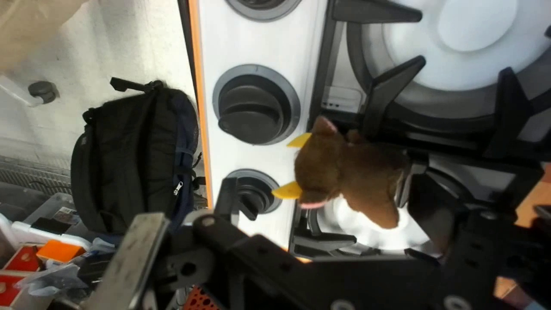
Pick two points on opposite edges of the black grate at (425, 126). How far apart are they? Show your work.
Physical size: about 14.8 cm
Edges: (318, 62), (531, 190)
Size in pixels = sqrt((531 - 318)^2 + (190 - 62)^2) = 249 px
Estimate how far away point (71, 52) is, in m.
0.861
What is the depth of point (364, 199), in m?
0.158
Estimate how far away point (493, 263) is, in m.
0.081
